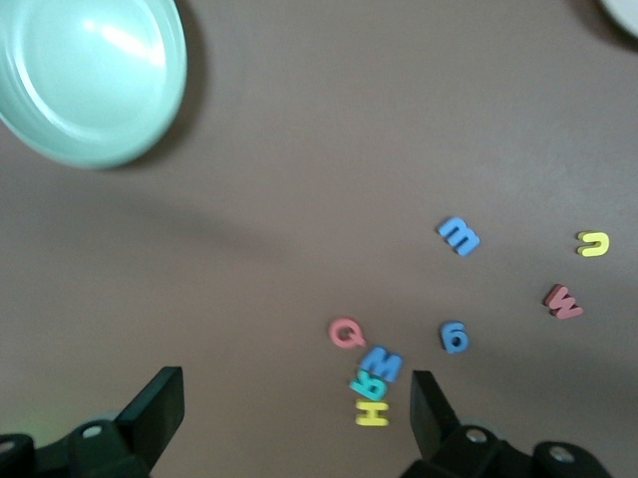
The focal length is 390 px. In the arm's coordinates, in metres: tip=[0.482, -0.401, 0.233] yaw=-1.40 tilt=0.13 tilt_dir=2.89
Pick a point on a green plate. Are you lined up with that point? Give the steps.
Green plate: pixel (94, 69)
Going straight down, the gripper lands at: (324, 255)
Offset right in the picture ≈ -0.213 m
Offset up in the picture ≈ 0.186 m
Picture right, in the arm's axes = (cos(yaw), sin(yaw)) = (cos(-1.40), sin(-1.40)) = (0.170, -0.985)
Picture up, in the arm's axes = (-sin(yaw), cos(yaw)) = (0.985, 0.170)
Move = offset right * picture right + offset up * picture up = -0.213 * (0.170, -0.985) + 0.186 * (0.985, 0.170) = (0.147, 0.241) m
Goal = tip + move = (0.482, -0.401) + (0.147, 0.241) = (0.629, -0.160) m
Distance to move = sqrt(0.147^2 + 0.241^2) = 0.282 m
Lined up (within 0.02 m)? 0.282 >= 0.02, so no
